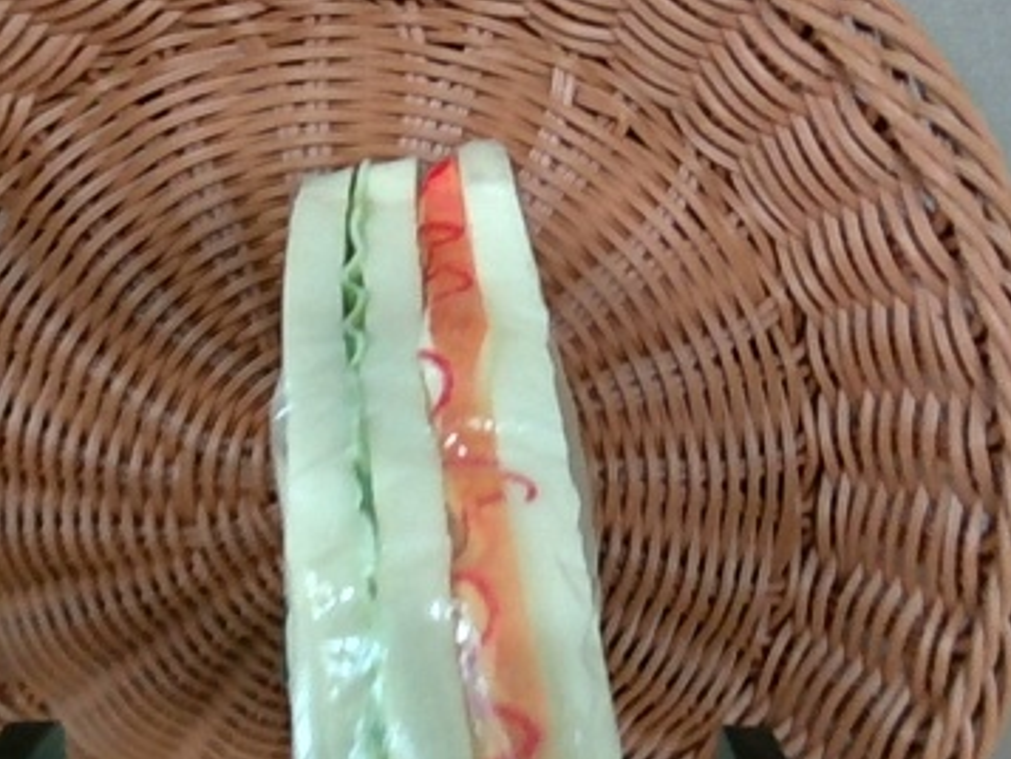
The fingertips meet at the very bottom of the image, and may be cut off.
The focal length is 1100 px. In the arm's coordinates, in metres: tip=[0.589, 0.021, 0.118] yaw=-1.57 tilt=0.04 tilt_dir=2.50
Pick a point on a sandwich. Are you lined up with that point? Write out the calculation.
Sandwich: pixel (448, 550)
Where the gripper would land: (404, 714)
Gap right in the picture ~ 0.007 m
Gap up in the picture ~ 0.022 m
Picture right, in the arm's axes = (cos(yaw), sin(yaw)) = (cos(-1.57), sin(-1.57)) = (0.001, -1.000)
Picture up, in the arm's axes = (-sin(yaw), cos(yaw)) = (1.000, 0.001)
Move = gap right * picture right + gap up * picture up = 0.007 * (0.001, -1.000) + 0.022 * (1.000, 0.001) = (0.022, -0.007) m
Target = tip + move = (0.589, 0.021) + (0.022, -0.007) = (0.611, 0.014) m
Length of the move = sqrt(0.022**2 + (-0.007)**2) = 0.023 m
Lined up (within 0.02 m)? 0.023 >= 0.02, so no
